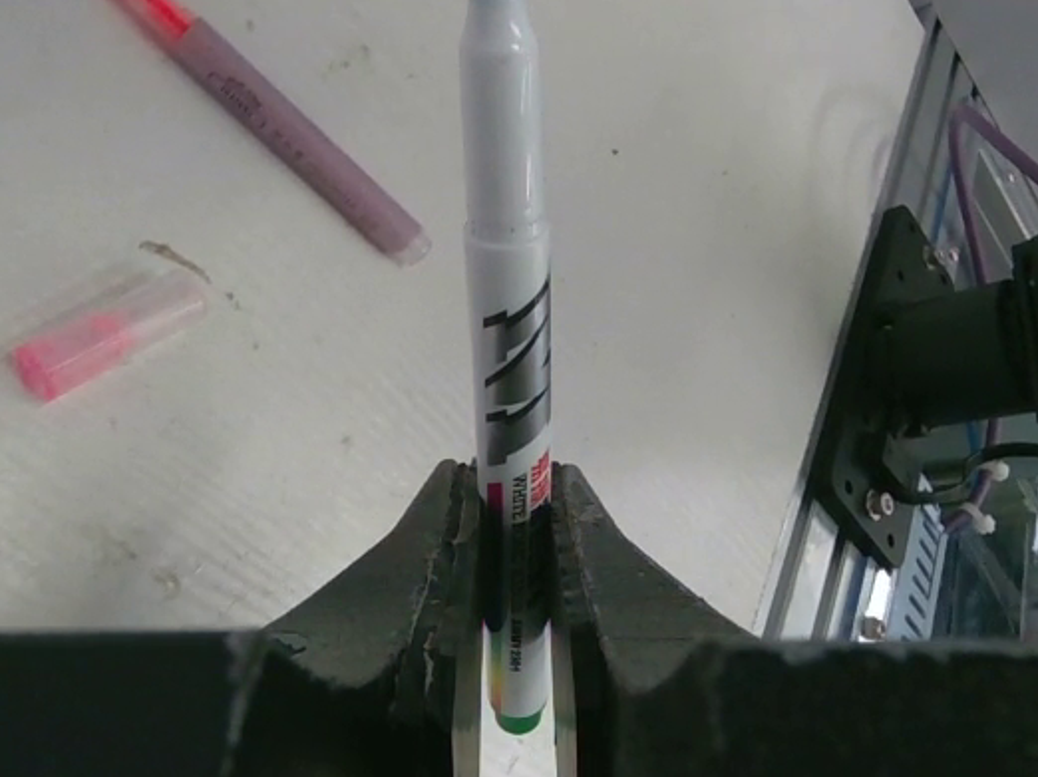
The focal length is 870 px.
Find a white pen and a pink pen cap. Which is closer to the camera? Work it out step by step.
White pen: pixel (508, 243), depth ≈ 9.9 cm
Pink pen cap: pixel (134, 320), depth ≈ 18.6 cm
Compare the depths: 9.9 < 18.6
Closer: white pen
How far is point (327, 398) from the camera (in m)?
0.220
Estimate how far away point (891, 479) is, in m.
0.393
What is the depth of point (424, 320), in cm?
24.6
